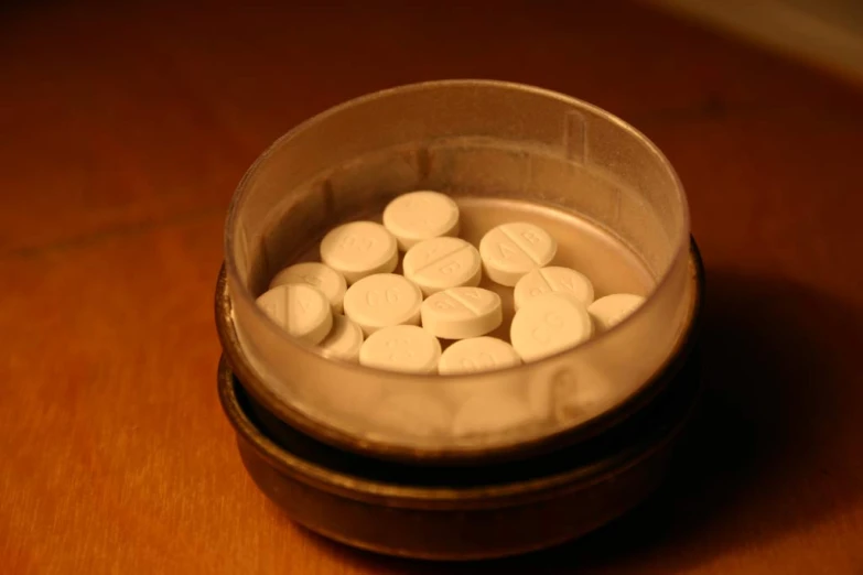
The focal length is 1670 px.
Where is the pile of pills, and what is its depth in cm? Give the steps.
Location: (437, 294)
Opposite edges: (258, 297), (642, 301)
Size in pixels = sqrt((642 - 258)^2 + (301 - 297)^2) = 384 px
Physical size: about 4.0 cm
Distance from the camera = focal length * physical size / size in pixels = 1670 * 4.0 / 384 = 17.4 cm
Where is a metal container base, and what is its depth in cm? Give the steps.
Location: (460, 490)
Opposite edges: (261, 487), (665, 474)
Size in pixels = sqrt((665 - 261)^2 + (487 - 474)^2) = 404 px
Physical size: about 3.8 cm
Distance from the camera = focal length * physical size / size in pixels = 1670 * 3.8 / 404 = 15.7 cm
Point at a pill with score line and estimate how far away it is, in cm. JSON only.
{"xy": [462, 313], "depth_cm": 17.0}
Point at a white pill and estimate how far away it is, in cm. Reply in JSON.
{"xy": [401, 349], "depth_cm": 16.6}
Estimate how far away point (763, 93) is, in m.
0.226
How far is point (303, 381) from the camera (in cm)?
15.4
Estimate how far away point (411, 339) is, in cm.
16.8
